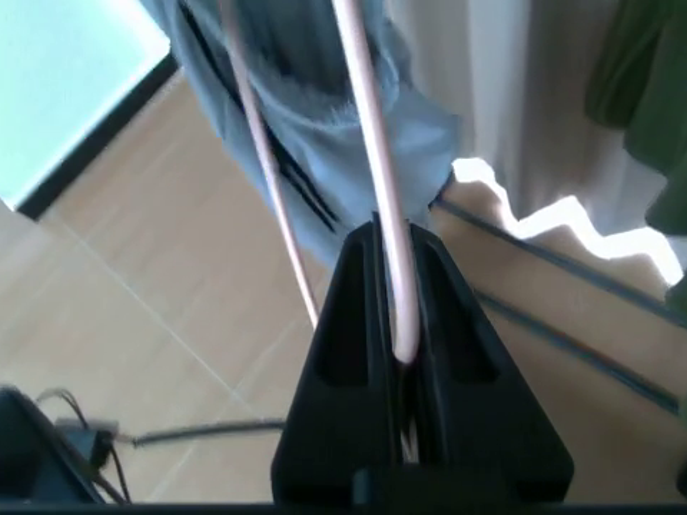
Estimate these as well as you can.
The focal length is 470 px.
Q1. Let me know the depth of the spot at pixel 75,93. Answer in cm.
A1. 168.9 centimetres.

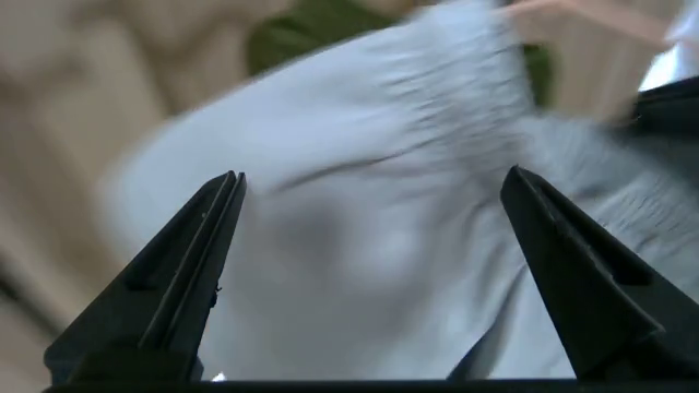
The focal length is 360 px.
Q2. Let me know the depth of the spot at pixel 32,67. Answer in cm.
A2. 49.2 centimetres.

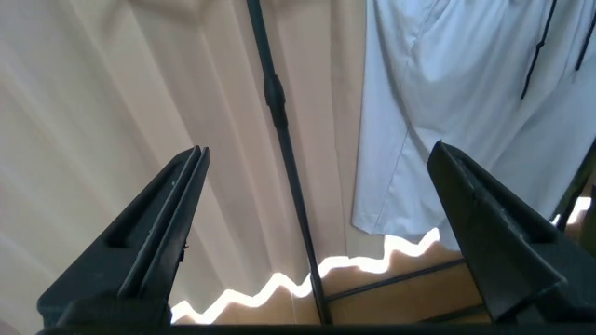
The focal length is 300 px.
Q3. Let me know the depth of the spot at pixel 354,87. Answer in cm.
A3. 66.8 centimetres.

